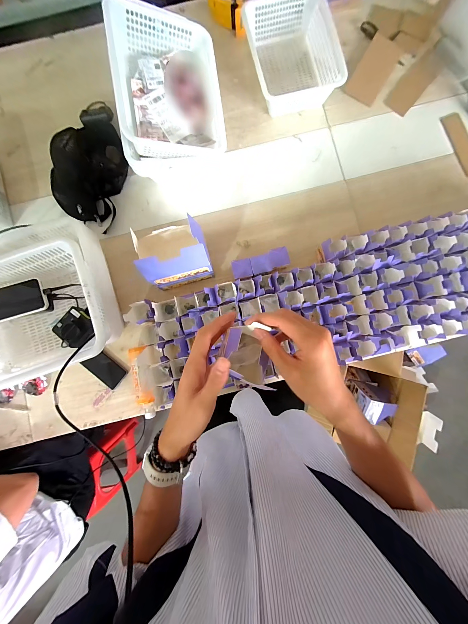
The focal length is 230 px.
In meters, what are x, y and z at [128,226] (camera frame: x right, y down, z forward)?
(-0.370, -0.301, 0.805)

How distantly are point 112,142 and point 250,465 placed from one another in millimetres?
1053

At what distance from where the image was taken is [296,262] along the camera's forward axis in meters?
0.762

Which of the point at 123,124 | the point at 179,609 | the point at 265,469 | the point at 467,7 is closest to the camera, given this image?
the point at 179,609

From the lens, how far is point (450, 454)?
152.5 cm

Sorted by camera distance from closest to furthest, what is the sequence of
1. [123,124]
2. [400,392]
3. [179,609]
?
[179,609] < [123,124] < [400,392]

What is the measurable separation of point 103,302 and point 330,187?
798mm

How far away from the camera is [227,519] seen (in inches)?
11.42

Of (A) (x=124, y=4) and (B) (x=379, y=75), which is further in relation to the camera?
(B) (x=379, y=75)

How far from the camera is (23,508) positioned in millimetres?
664

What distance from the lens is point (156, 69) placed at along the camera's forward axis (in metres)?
0.624

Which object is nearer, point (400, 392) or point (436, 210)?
point (436, 210)

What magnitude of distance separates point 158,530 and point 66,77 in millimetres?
1404

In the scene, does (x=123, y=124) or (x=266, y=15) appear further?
(x=266, y=15)

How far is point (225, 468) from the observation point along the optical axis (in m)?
0.400

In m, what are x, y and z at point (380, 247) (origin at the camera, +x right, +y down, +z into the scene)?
(0.446, -0.195, 0.699)

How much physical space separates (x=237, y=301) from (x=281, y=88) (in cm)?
77.0

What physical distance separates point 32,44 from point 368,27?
48.38 inches

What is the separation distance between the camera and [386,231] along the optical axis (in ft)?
2.228

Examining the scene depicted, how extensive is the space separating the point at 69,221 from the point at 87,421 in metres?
0.613

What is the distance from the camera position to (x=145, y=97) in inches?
24.58

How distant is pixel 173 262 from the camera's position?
60.5cm

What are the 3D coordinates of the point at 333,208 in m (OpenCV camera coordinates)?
(0.337, -0.350, 0.779)
